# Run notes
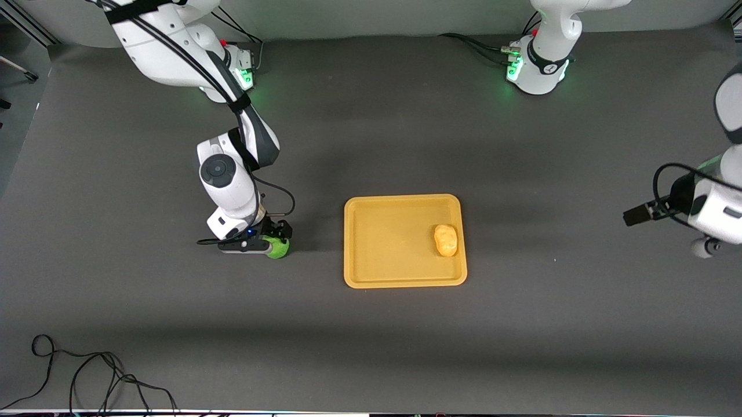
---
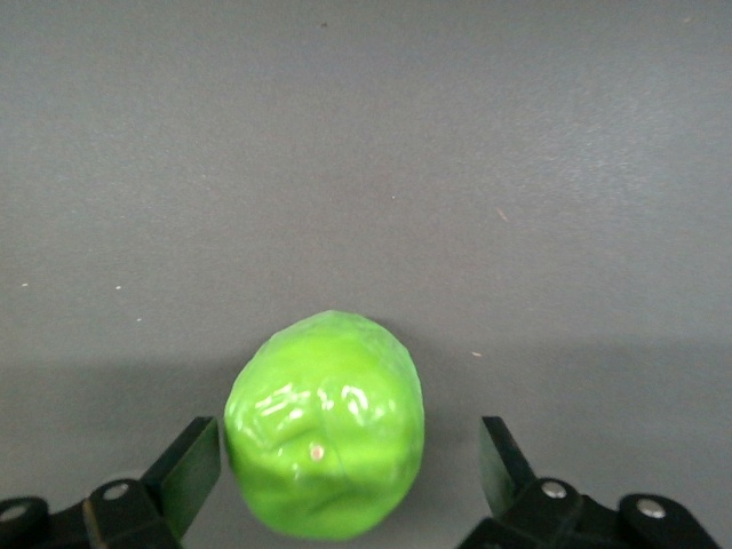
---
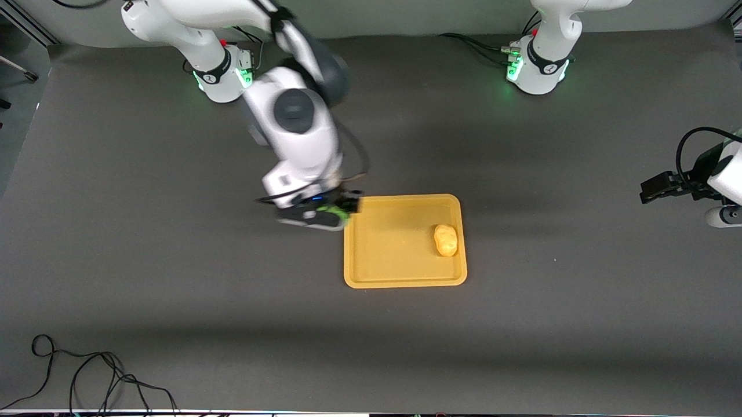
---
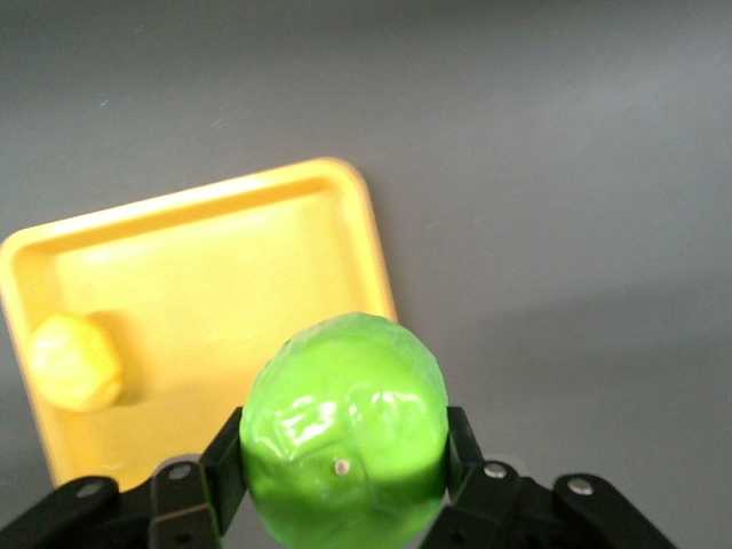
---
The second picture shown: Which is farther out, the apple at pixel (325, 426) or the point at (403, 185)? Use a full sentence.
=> Depth comparison of the apple at pixel (325, 426) and the point at (403, 185): the farther is the point at (403, 185).
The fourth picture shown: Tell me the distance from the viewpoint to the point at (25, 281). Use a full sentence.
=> Measured from the camera, the point at (25, 281) is 39.0 centimeters away.
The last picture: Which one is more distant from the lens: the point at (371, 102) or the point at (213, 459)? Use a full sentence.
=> Of the point at (371, 102) and the point at (213, 459), the camera is farther from the point at (371, 102).
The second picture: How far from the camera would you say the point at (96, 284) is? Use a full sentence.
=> Judging by eye, the point at (96, 284) is 20.2 centimeters from the camera.
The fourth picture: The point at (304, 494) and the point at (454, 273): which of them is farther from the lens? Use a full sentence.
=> Of the point at (304, 494) and the point at (454, 273), the more remote from the camera is the point at (454, 273).
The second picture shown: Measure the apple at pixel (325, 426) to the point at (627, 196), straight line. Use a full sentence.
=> Going straight from the apple at pixel (325, 426) to the point at (627, 196) covers 17.0 centimeters.
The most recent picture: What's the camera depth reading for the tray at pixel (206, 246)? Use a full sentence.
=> Relative to the camera, the tray at pixel (206, 246) sits at a depth of 40.7 centimeters.
